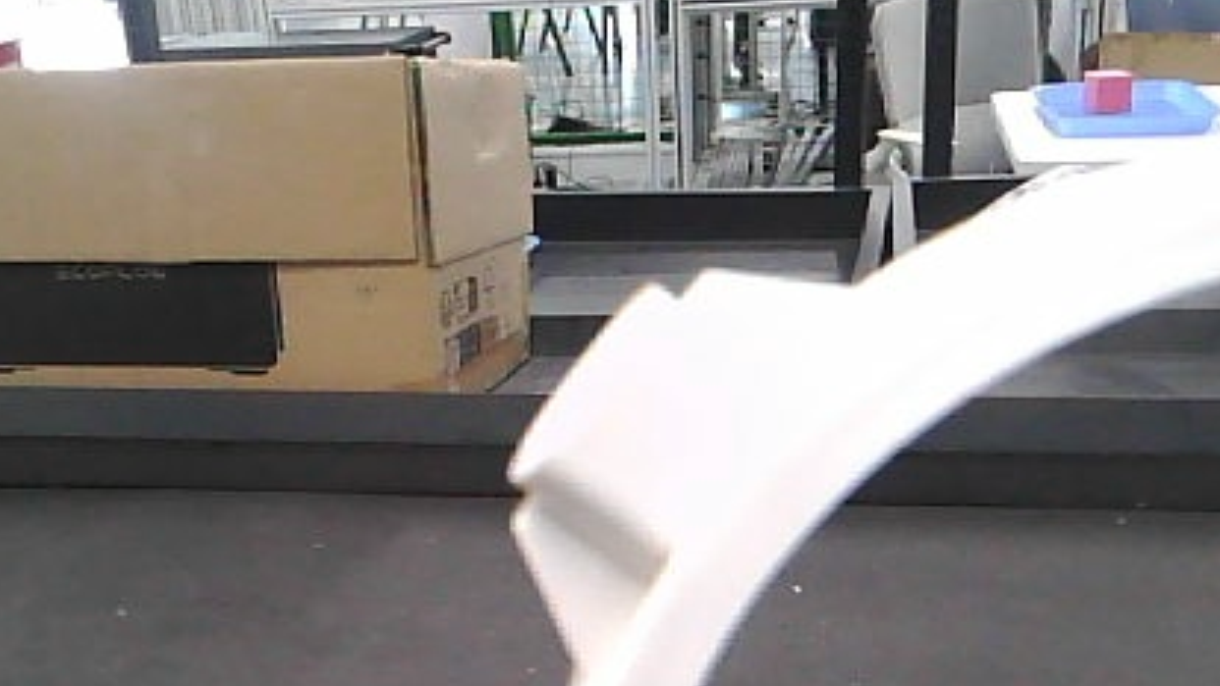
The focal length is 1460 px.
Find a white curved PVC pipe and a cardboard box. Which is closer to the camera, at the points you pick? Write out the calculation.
White curved PVC pipe: pixel (738, 404), depth ≈ 8.7 cm
Cardboard box: pixel (310, 228), depth ≈ 93.8 cm
Compare the depths: 8.7 < 93.8
Closer: white curved PVC pipe
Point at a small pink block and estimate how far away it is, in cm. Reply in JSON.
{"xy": [1109, 83], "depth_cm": 195.9}
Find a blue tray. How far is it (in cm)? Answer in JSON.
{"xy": [1168, 110], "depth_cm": 194.2}
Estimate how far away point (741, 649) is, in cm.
76.1
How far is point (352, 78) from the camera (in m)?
0.899
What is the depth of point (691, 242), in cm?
166.2
